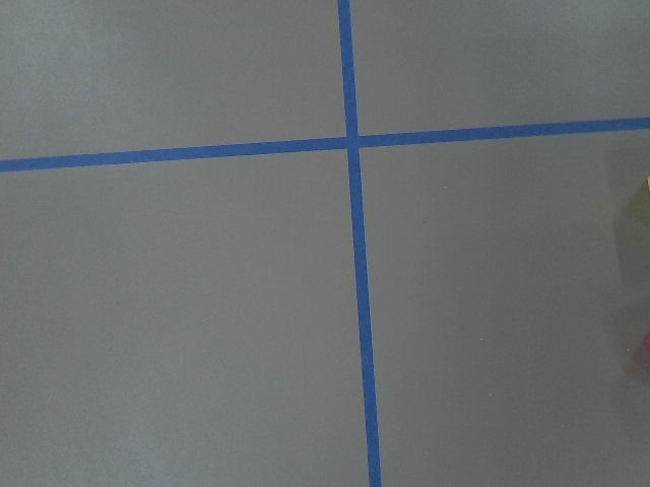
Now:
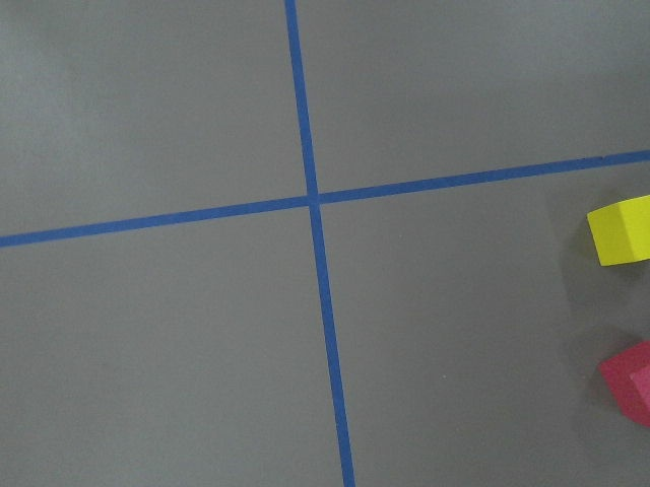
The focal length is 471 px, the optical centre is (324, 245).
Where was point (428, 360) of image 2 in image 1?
[466, 313]
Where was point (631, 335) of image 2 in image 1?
out of view
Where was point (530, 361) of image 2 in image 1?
[575, 327]
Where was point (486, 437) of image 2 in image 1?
[517, 400]
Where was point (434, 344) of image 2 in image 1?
[475, 297]
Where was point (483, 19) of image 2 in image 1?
out of view
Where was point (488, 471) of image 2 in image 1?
[512, 435]
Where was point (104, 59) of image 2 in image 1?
out of view
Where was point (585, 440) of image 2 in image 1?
[618, 416]
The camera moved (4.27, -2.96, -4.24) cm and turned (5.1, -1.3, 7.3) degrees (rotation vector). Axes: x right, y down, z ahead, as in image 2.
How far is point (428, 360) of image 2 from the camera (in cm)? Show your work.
Match in image 1: (466, 313)
Lens distortion: small
Without the rotation = (466, 313) rotated by (-5.1, 1.3, -7.3) degrees = (490, 337)
Disparity in x = 490 − 428 = 62 px
Pixels from centre = 490 − 324 = 166 px
Depth = (focal length × move right − pixels from centre × move ahead) ÷ disparity = (471 × 4.27 − 166 × (-4.24)) ÷ 62 = (2011.17 − (-703.84)) ÷ 62 = 2715.01 ÷ 62 = 43.8 cm
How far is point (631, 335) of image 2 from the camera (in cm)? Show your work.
Match in image 1: out of view, so can't triangulate
Depth by eye ≈ 42.9 cm
